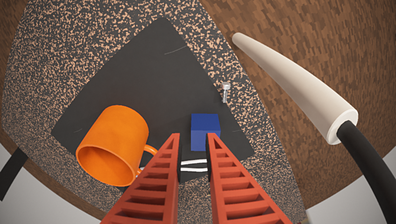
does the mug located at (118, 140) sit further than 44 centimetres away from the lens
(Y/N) N
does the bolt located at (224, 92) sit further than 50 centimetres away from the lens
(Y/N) N
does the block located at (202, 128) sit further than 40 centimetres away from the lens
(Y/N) N
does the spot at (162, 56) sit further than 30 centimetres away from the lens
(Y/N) N
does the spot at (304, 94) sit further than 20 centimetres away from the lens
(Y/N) Y
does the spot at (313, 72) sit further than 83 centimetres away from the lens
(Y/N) Y
